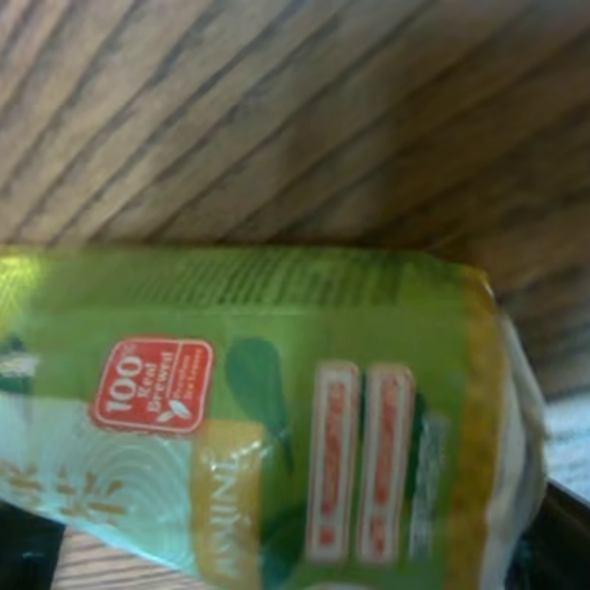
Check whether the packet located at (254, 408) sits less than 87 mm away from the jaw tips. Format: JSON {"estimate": true}
